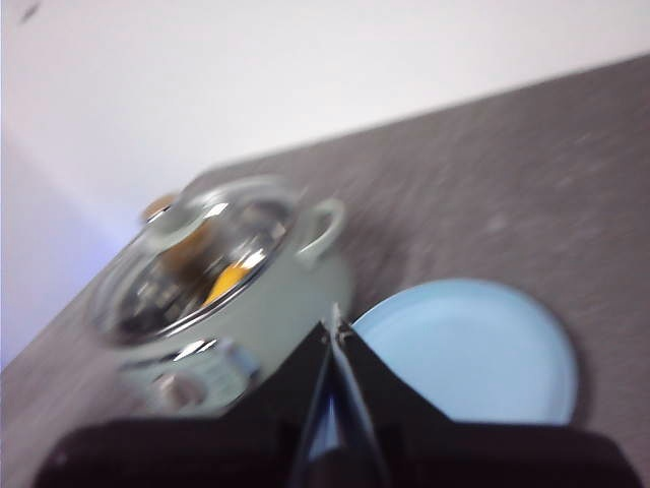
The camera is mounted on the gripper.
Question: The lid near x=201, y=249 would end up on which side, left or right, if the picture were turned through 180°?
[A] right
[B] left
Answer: A

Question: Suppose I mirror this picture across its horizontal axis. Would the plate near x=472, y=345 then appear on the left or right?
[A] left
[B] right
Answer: B

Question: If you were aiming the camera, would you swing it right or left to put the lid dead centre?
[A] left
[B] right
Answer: A

